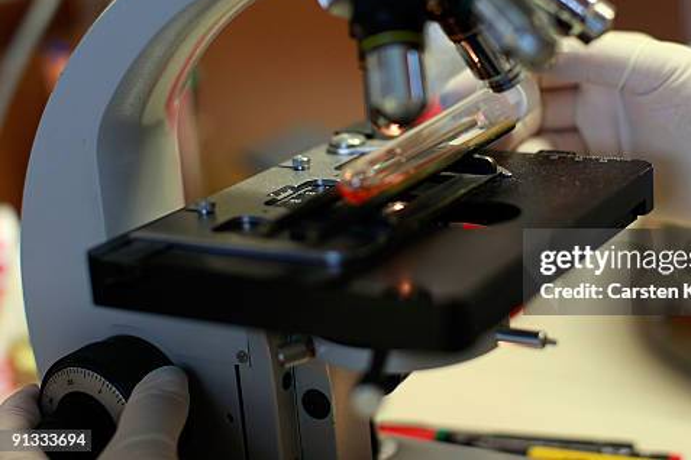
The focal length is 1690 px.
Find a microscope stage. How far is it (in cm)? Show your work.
Pixel: (368, 248)
Opposite edges: (94, 287), (651, 209)
Span in the image = sqrt((651 - 94)^2 + (287 - 209)^2) = 562 px
Real span: about 17.8 cm
Distance = focal length * real span / span in the image = 1690 * 17.8 / 562 = 53.5 cm
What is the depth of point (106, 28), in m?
0.575
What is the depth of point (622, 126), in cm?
71.6
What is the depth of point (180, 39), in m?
0.581
